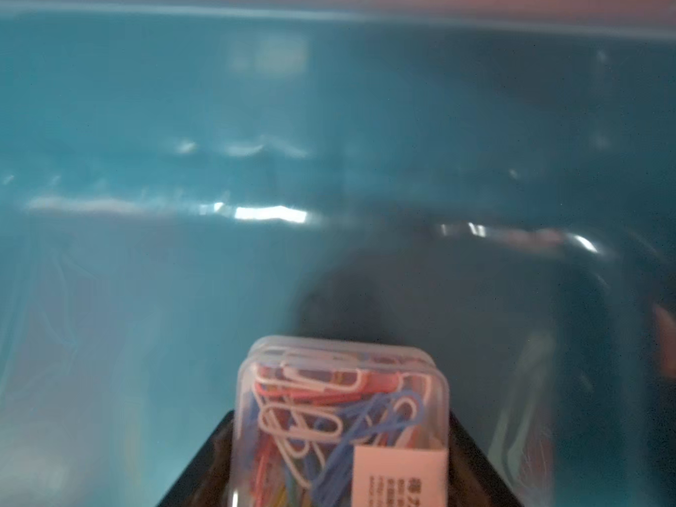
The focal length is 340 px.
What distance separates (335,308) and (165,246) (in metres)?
0.06

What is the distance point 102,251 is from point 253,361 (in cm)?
8.2

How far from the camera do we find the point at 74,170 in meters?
0.12

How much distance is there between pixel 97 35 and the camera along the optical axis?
2.21 inches

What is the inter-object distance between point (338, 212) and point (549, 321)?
0.08 meters

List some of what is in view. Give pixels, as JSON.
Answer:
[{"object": "storage box", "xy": [180, 125]}]

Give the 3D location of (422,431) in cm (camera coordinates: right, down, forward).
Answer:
(1.8, 3.5, 7.3)

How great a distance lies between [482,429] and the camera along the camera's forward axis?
0.11 meters

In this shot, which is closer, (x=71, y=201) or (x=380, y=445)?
(x=380, y=445)

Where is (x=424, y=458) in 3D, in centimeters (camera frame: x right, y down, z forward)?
(1.8, 3.9, 7.1)

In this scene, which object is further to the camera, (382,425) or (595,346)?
(595,346)

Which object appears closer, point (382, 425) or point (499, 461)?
point (382, 425)

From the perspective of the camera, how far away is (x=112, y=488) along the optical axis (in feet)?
0.39

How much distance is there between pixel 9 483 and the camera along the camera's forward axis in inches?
4.74

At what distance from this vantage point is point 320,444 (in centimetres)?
7.3

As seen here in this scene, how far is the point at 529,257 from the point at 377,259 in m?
0.05

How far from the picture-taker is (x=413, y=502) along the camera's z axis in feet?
0.23

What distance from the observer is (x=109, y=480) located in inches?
4.66
